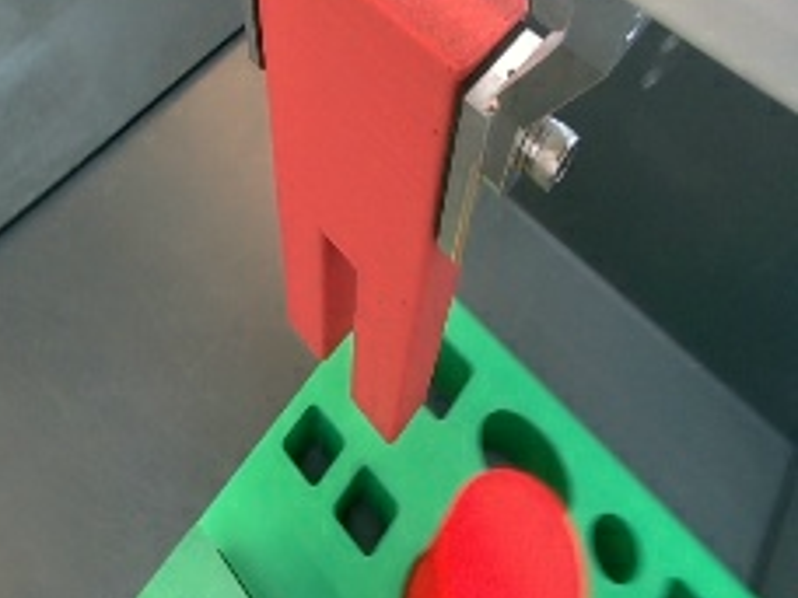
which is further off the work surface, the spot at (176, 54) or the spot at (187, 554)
The spot at (187, 554).
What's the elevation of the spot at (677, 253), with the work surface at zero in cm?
About 4.6 centimetres.
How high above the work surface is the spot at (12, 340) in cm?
About 0.0 centimetres.
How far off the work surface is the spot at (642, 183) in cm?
About 6.6 centimetres.
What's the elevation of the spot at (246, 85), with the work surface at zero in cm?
About 0.0 centimetres.
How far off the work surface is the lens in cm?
About 35.1 centimetres.
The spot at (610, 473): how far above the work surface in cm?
About 5.0 centimetres.
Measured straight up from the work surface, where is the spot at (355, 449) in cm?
About 4.9 centimetres.
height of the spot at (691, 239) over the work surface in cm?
About 5.8 centimetres.
